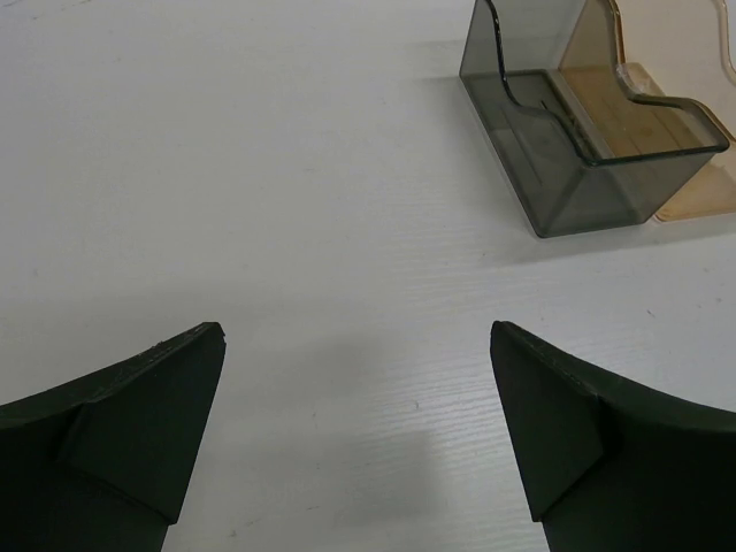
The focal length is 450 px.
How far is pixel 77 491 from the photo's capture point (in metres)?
0.079

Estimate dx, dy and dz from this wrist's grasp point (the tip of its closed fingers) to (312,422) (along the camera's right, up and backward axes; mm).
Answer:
(-20, -46, -50)

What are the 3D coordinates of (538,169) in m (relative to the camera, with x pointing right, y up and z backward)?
(0.091, 0.061, -0.243)

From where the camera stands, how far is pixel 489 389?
0.212 m

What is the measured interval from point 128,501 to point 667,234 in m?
0.298

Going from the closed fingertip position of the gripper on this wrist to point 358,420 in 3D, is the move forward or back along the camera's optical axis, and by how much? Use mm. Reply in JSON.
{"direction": "forward", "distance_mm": 52}

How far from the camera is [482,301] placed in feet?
0.774

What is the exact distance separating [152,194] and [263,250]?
3.01 inches

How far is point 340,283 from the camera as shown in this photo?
23.6 cm

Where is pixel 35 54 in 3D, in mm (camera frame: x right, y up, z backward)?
(-235, 159, -312)

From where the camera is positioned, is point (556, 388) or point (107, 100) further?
point (107, 100)

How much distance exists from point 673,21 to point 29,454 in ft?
1.398

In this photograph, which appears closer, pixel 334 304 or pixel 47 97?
pixel 334 304

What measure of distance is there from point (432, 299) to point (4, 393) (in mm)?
202

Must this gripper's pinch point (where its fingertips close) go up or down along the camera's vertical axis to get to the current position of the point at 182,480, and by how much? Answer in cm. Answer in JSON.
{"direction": "down", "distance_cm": 3.7}

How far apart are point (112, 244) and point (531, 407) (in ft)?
0.737

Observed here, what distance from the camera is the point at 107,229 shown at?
243 millimetres

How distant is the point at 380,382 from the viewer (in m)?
0.210

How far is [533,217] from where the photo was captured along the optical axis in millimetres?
261

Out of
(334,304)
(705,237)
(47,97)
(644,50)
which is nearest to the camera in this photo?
(334,304)

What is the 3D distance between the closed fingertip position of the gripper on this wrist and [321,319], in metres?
0.078

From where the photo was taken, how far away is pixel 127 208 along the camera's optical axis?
251 millimetres

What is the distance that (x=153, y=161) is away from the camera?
26.9 cm

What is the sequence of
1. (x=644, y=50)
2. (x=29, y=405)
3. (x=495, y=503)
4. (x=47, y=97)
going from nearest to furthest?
(x=29, y=405)
(x=495, y=503)
(x=47, y=97)
(x=644, y=50)

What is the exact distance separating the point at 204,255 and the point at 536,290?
179mm

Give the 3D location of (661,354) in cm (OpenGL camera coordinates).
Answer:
(14.8, -3.7, -22.7)

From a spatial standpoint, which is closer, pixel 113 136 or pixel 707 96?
pixel 113 136
